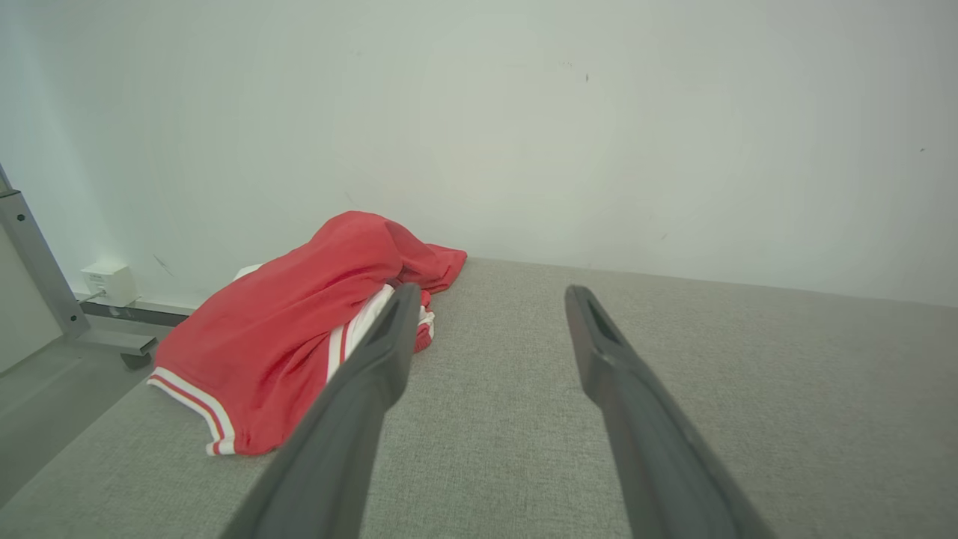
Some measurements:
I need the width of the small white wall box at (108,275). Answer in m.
0.10 meters

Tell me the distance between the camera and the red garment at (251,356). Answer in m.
0.26 meters

